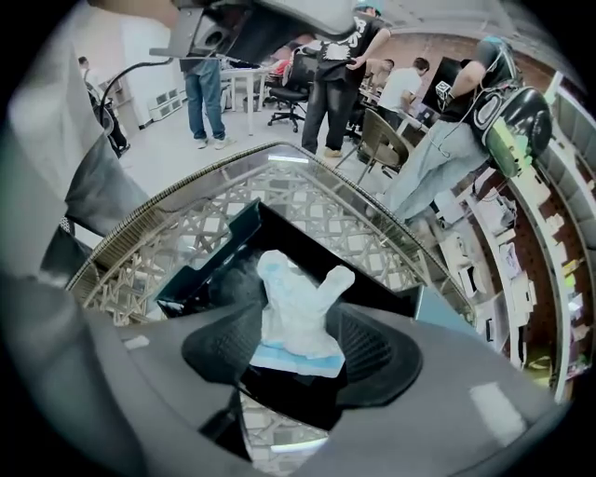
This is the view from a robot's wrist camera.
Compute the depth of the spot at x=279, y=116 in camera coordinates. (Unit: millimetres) 1650
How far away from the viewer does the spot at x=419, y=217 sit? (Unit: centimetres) 110.4
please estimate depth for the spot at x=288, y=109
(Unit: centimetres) 218.3
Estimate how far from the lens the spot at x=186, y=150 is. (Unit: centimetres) 118.6
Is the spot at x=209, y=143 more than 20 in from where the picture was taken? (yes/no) yes
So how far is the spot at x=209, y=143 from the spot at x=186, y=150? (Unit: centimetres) 26.7
